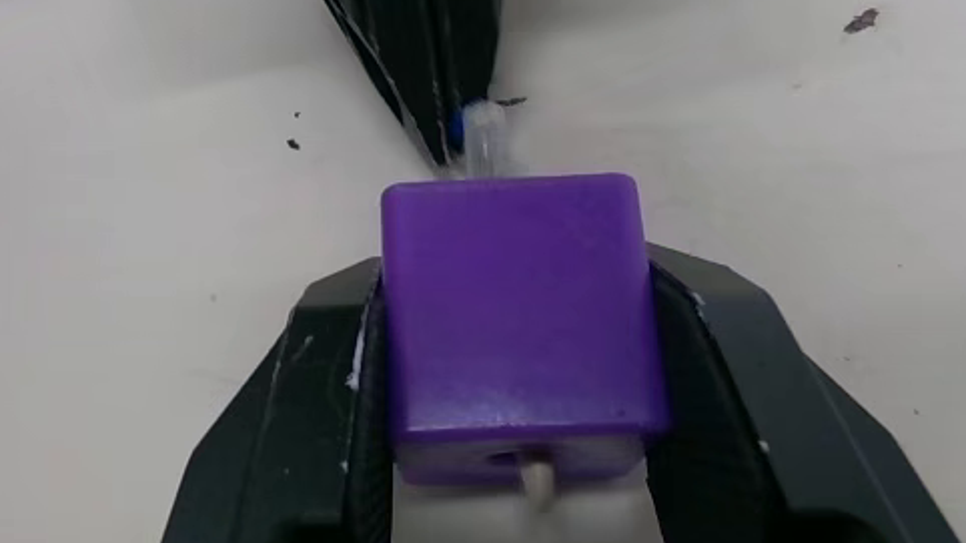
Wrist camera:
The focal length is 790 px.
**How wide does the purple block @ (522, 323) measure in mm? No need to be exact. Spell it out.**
twenty-seven millimetres

